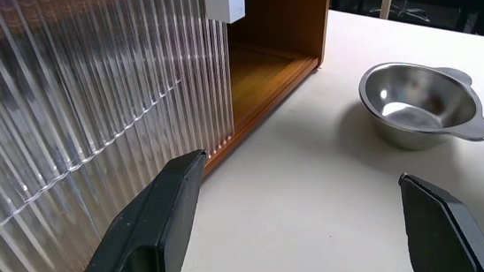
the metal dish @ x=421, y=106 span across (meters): 0.103
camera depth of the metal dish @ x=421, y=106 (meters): 0.371
